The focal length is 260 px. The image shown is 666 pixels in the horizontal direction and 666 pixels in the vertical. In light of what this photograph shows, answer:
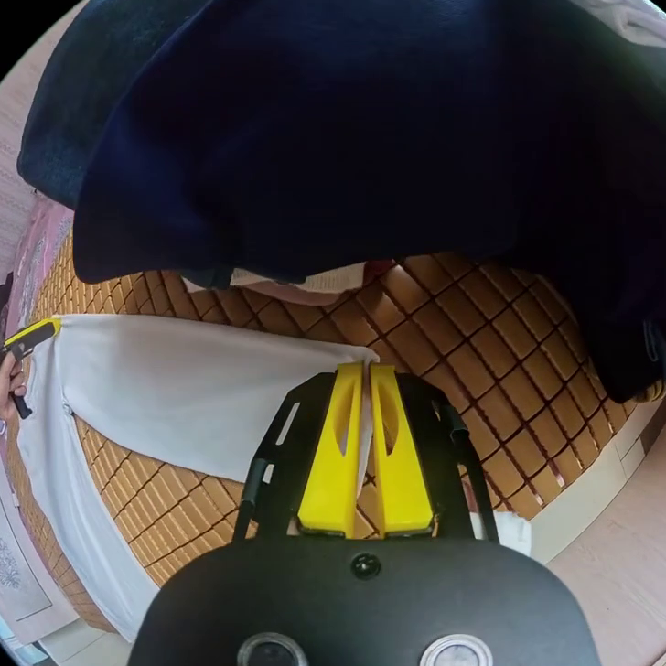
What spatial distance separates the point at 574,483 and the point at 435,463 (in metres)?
0.219

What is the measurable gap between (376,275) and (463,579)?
0.652 feet

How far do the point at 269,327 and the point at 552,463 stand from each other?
26.8 centimetres

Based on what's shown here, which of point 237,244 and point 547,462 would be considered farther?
point 547,462

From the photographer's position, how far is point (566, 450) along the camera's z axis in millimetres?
141

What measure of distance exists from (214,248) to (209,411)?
0.556 ft

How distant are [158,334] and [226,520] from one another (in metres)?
0.203

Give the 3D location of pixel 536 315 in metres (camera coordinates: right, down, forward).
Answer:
(0.165, -0.019, 0.170)

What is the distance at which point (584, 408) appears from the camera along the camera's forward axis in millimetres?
144

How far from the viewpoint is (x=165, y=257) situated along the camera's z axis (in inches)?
4.04

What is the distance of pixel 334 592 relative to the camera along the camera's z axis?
0.033 m

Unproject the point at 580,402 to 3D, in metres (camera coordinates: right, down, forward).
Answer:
(0.207, 0.053, 0.146)

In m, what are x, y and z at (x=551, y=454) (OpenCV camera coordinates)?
(0.177, 0.095, 0.145)

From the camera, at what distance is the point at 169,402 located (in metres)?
0.231

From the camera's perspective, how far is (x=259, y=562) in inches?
1.57

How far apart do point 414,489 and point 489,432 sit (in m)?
0.147

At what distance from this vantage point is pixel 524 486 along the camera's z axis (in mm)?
146

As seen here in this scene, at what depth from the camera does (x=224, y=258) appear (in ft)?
0.362

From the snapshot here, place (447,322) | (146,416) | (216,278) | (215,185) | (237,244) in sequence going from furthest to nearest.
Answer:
(146,416) → (447,322) → (216,278) → (237,244) → (215,185)

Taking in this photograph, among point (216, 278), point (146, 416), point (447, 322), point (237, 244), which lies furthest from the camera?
point (146, 416)

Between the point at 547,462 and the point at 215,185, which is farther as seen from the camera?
the point at 547,462

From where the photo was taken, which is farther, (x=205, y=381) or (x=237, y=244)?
(x=205, y=381)

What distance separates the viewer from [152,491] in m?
0.232
